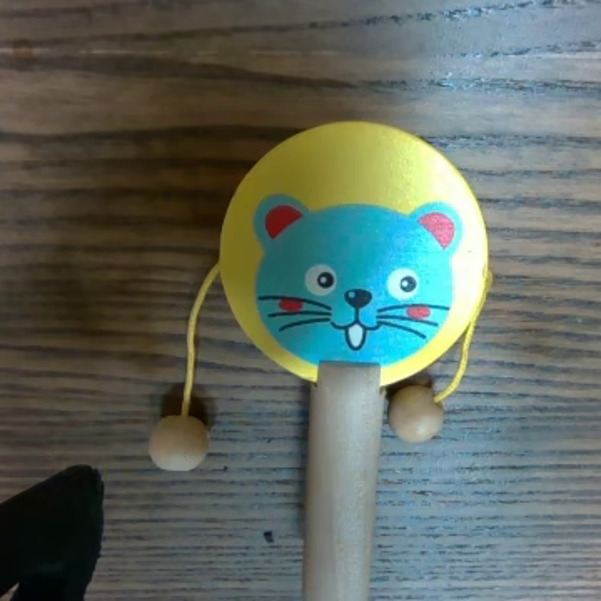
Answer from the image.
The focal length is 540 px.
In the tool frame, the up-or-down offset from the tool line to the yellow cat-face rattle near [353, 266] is 34mm up.
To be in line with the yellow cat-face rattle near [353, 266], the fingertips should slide 1mm left.
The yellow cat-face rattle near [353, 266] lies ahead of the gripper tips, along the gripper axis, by 22mm.
